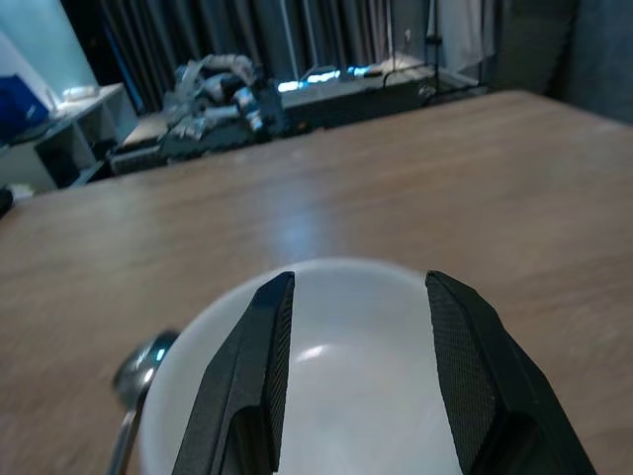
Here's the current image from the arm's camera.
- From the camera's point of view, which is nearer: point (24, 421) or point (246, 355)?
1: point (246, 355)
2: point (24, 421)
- 1
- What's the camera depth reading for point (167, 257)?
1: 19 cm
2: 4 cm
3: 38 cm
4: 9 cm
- 3
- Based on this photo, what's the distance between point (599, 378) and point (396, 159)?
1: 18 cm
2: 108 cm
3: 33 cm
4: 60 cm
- 3
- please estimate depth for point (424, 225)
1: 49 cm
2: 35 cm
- 2
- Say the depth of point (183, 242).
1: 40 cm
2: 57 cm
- 1
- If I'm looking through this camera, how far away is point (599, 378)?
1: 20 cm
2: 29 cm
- 1
